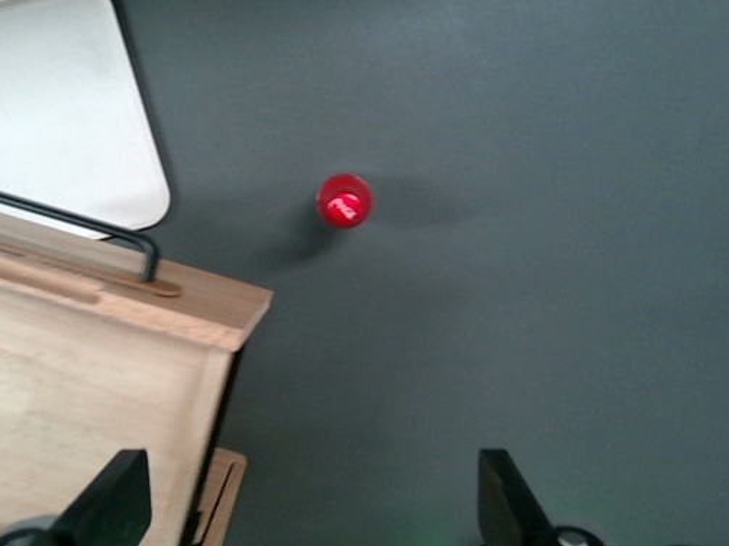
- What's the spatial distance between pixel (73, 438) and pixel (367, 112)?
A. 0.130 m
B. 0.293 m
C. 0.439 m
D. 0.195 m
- C.
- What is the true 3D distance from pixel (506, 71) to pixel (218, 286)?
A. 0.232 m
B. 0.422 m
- B.
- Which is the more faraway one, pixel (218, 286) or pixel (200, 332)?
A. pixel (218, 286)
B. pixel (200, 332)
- A.
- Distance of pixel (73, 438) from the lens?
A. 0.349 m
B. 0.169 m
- A.
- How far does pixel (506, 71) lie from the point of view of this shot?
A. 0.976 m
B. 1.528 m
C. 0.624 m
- C.
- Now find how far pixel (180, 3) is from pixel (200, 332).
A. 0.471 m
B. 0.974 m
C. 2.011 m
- A.
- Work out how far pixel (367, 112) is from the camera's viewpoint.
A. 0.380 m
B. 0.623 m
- B.
